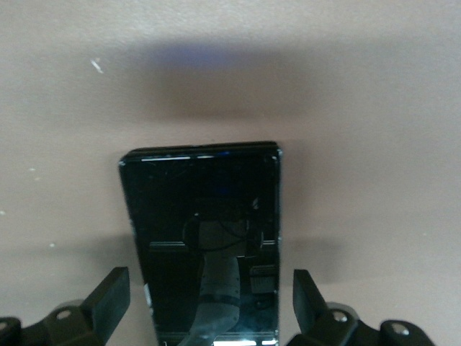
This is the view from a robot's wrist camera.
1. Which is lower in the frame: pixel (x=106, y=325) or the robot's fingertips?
Pixel (x=106, y=325)
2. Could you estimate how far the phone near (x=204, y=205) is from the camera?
12.8 cm
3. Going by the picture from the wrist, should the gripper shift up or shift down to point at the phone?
Up
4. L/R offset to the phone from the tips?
Left: 0.2 cm
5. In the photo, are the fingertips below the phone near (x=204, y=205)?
Yes
